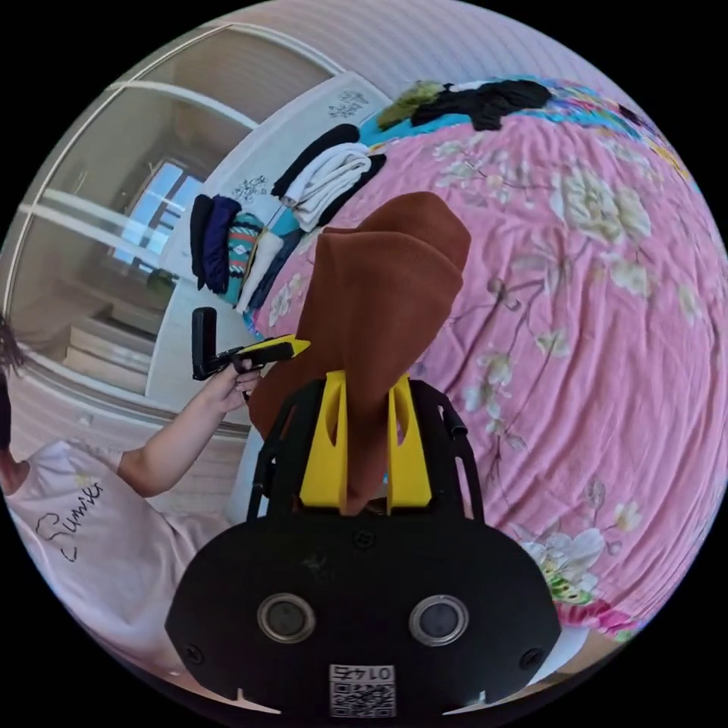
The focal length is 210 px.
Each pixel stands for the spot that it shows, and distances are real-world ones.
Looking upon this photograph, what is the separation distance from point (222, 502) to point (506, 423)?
63.68 inches

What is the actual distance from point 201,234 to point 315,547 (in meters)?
0.935

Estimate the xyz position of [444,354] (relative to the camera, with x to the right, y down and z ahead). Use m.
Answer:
(0.102, -0.023, 0.262)

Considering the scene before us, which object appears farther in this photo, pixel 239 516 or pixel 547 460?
pixel 239 516

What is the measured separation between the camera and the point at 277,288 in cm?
68.4

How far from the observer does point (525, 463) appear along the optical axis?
17.1 centimetres

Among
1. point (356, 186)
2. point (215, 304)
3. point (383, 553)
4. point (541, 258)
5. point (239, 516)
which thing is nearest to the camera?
point (383, 553)

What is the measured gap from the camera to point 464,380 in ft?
0.778

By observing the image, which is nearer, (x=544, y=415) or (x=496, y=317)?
(x=544, y=415)

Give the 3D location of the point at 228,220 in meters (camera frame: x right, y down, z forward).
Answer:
(-0.483, -0.534, 0.542)

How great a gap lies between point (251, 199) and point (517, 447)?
5.121 feet

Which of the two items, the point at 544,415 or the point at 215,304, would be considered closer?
the point at 544,415

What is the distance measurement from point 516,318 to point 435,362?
11.7cm

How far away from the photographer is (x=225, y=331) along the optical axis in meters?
1.338

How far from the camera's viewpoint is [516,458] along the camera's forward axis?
6.99 inches

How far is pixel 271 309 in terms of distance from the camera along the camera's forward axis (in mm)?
671

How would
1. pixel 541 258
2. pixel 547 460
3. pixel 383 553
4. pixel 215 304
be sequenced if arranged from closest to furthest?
pixel 383 553
pixel 547 460
pixel 541 258
pixel 215 304

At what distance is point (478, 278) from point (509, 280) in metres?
0.043

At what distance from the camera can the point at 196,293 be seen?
1.090 m

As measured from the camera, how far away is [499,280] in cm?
23.6

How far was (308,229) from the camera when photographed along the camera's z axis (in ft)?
2.139

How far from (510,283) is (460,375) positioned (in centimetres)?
14.2

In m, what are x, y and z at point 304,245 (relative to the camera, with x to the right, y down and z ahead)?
(-0.217, -0.450, 0.661)
